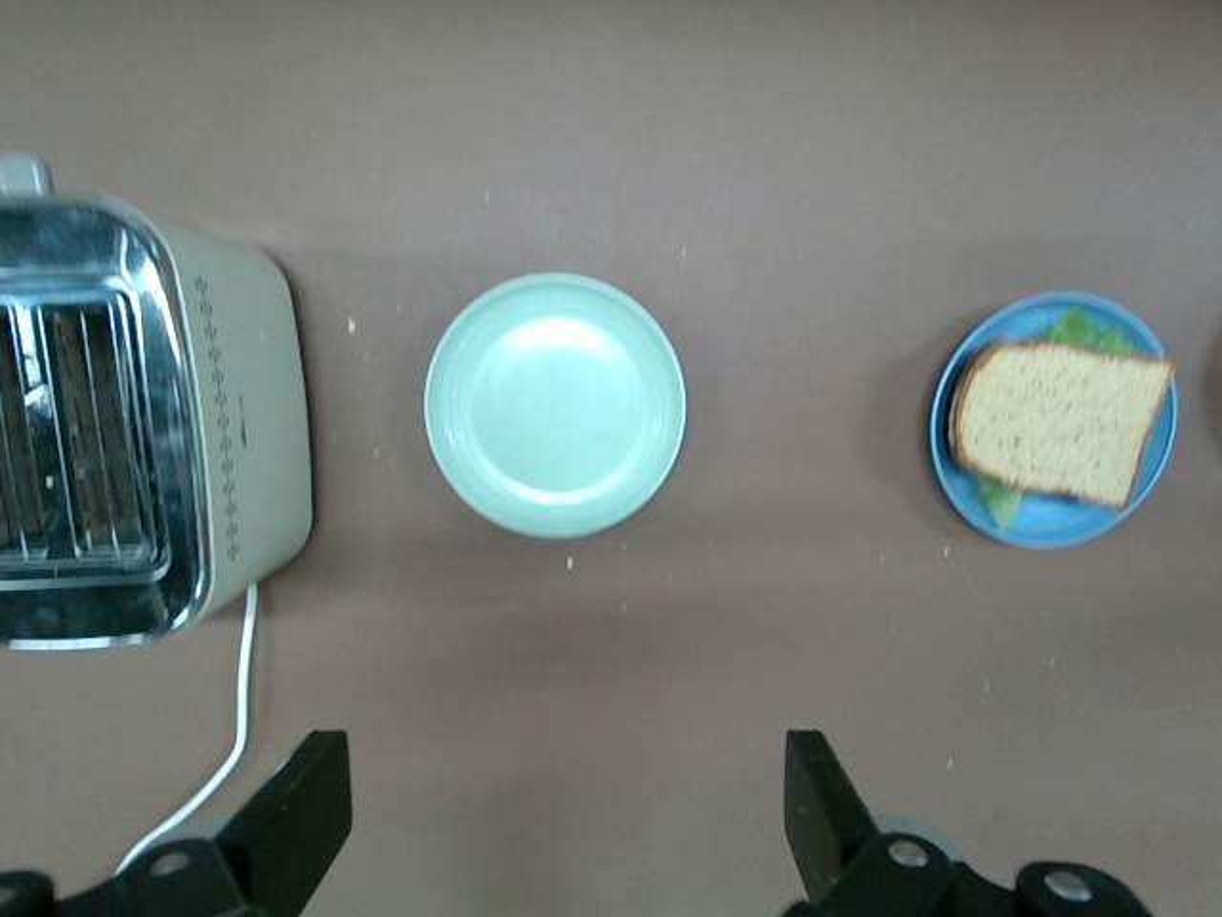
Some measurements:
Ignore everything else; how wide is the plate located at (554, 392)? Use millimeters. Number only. 198
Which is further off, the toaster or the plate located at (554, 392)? plate
